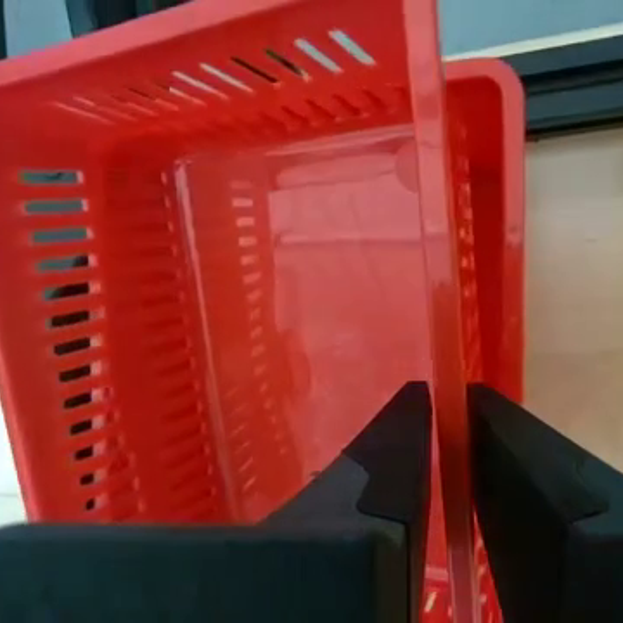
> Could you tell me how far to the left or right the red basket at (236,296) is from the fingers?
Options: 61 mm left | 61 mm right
61 mm left
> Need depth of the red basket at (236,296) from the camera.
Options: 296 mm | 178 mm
178 mm
